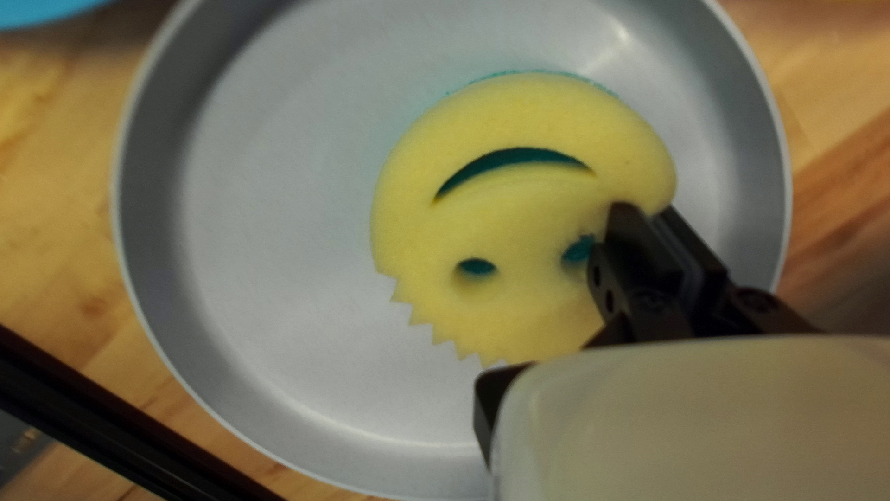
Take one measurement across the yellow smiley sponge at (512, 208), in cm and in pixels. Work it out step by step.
Real size ≈ 10.0 cm
Endpoints: (438, 343), (583, 80)
Size in pixels = √((583 − 438)² + (343 − 80)²) = 300 px
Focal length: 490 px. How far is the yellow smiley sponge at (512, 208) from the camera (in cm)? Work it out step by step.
Distance from the camera = focal length × real size / size in pixels = 490 × 10.0 / 300 = 16.3 cm
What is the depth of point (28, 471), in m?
0.268
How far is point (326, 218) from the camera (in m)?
0.198
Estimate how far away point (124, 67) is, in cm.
17.4
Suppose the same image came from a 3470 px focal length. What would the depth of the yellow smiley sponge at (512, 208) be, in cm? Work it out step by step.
Distance from the camera = focal length × real size / size in pixels = 3470 × 10.0 / 300 = 115.7 cm
